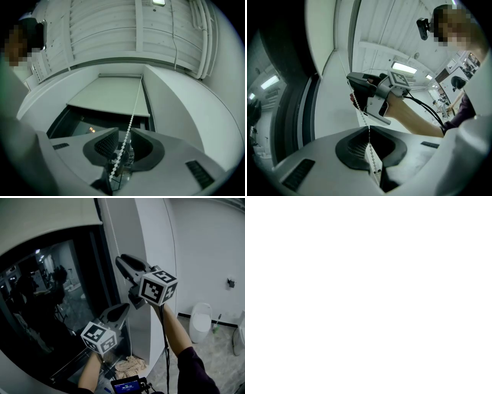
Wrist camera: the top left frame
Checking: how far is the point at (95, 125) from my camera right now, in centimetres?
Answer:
Somewhere near 35.8 cm.
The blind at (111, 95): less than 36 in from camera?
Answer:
yes
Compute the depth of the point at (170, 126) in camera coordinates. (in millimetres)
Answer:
It's 184 mm away.
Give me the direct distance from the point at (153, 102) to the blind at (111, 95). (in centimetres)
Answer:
~36.4 cm
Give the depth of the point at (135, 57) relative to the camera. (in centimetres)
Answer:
Looks like 96.2 cm.
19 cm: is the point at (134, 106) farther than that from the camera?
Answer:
yes
